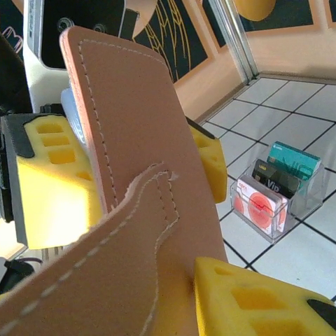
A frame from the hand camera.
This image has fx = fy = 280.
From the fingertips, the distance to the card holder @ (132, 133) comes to 2 in.
